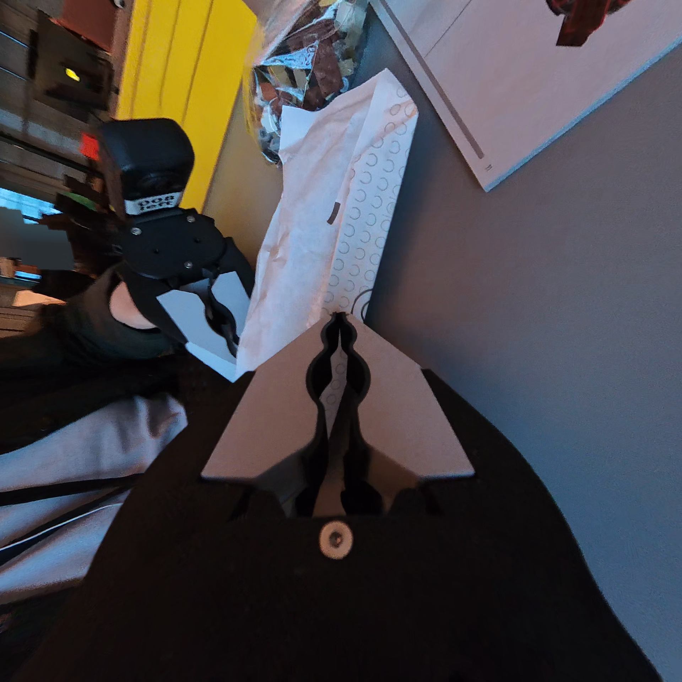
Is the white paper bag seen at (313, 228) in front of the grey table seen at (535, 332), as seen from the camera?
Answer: no
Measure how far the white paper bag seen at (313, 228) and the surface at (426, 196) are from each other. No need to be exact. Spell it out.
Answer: six centimetres
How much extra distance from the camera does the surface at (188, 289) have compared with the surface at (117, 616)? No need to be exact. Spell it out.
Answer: twenty centimetres
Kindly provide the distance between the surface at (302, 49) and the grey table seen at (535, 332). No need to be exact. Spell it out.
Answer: twenty-two centimetres
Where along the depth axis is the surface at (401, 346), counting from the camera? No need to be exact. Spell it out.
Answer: fifteen centimetres
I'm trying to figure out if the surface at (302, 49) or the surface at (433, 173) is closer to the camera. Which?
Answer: the surface at (433, 173)
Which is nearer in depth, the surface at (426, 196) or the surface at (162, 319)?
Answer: the surface at (426, 196)
